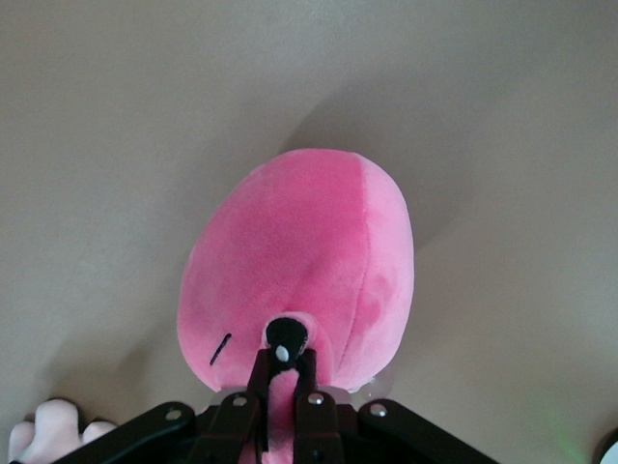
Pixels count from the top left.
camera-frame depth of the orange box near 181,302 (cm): Not in this picture
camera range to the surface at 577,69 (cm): 29.0
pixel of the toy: 299,261
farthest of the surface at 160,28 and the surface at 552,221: surface at 552,221
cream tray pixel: Not found
